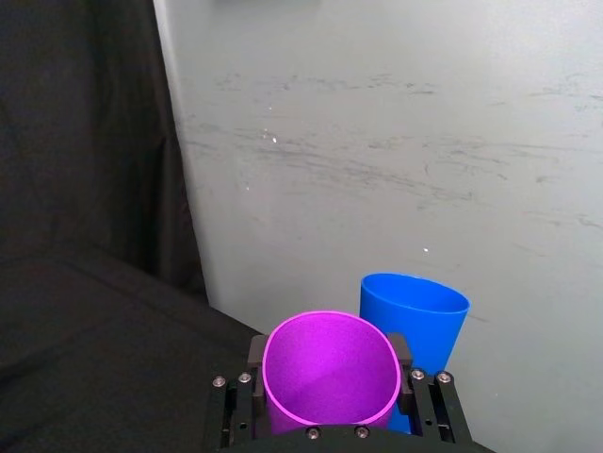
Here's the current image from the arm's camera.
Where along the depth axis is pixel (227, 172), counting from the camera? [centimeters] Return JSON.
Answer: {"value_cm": 84.1}
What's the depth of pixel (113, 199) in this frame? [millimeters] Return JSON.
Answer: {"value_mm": 781}
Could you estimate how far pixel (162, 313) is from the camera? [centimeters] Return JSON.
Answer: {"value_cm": 50.6}
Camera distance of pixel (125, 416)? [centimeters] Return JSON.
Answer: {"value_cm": 35.3}
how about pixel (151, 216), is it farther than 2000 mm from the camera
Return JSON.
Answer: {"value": false}
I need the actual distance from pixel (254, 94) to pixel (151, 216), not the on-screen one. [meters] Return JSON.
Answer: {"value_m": 0.376}
